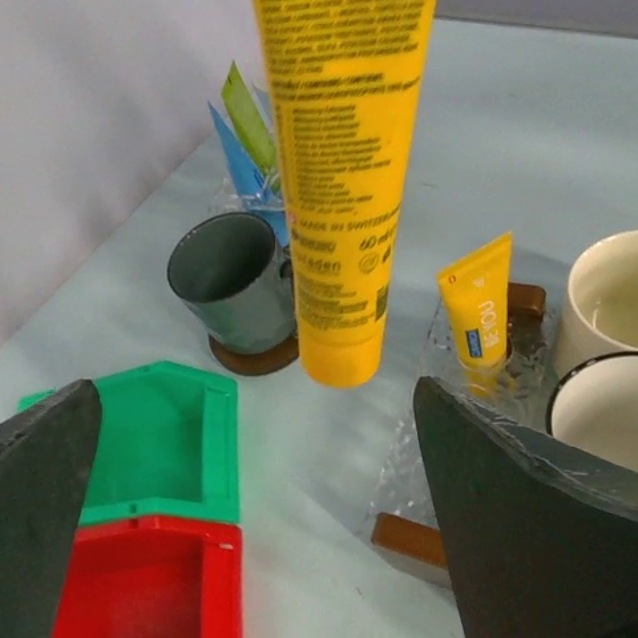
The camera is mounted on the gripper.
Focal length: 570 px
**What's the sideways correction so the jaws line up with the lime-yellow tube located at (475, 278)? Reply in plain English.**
The side offset from the fingertips to the lime-yellow tube located at (475, 278) works out to 0.119 metres right.

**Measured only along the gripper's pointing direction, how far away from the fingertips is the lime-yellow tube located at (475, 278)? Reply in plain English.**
The approach depth from the fingertips to the lime-yellow tube located at (475, 278) is about 0.138 metres.

